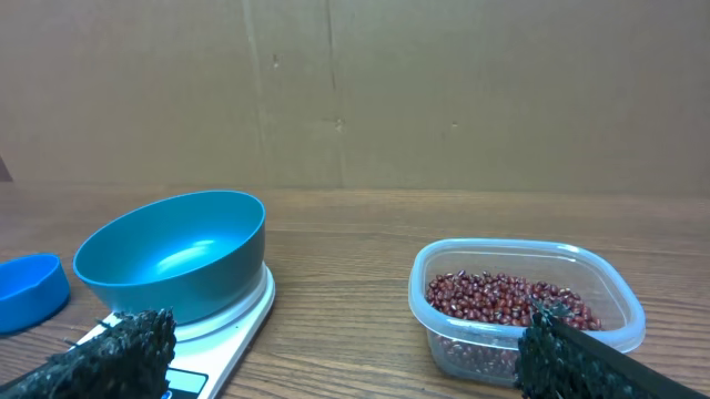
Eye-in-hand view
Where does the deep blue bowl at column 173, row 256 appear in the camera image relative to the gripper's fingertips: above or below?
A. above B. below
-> A
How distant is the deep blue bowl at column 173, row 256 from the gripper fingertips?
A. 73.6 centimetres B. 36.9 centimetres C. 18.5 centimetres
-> B
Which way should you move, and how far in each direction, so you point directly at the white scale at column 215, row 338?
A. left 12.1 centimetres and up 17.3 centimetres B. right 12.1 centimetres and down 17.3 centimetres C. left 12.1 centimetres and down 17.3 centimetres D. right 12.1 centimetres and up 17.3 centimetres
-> C
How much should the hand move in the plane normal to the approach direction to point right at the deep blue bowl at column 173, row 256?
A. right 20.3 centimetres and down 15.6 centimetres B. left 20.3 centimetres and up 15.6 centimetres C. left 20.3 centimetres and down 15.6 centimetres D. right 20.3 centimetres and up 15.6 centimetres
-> C
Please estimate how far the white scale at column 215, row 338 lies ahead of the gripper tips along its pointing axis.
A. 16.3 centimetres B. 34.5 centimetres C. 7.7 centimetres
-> A
